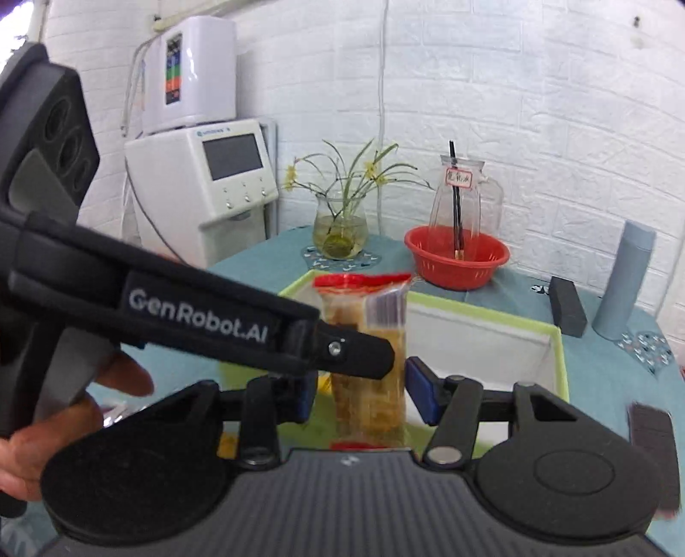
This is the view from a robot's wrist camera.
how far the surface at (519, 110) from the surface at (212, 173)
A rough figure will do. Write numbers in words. Sixty-three centimetres
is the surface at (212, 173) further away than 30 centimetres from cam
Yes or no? Yes
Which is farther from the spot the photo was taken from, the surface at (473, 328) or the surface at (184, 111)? The surface at (184, 111)
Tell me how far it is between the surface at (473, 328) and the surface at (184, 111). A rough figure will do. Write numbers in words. Seventy-two centimetres
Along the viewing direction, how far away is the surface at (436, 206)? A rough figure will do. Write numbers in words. Fifty-three centimetres
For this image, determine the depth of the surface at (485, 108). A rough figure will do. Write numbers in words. Forty-nine centimetres
